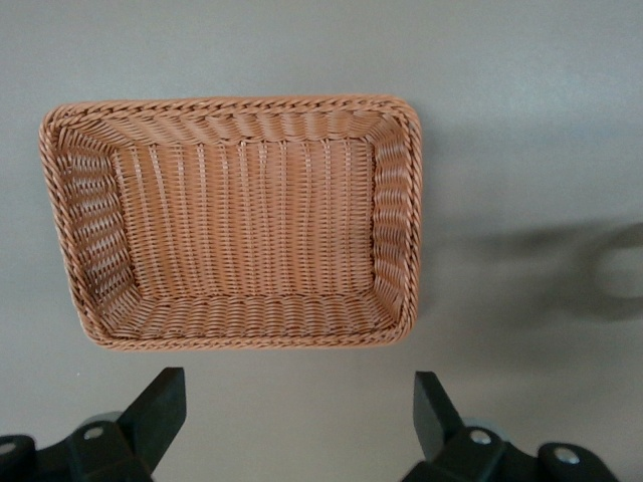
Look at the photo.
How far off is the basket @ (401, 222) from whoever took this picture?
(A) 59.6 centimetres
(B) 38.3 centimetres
B
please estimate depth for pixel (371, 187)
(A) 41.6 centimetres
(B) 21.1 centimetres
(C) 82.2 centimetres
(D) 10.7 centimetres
A
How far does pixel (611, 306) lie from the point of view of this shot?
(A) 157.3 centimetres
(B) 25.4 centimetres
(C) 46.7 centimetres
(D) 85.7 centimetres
C
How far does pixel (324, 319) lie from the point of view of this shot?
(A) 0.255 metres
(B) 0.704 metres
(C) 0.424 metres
C
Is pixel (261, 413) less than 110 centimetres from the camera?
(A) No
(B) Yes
B
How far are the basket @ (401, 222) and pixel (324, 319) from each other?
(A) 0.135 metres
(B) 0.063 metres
A
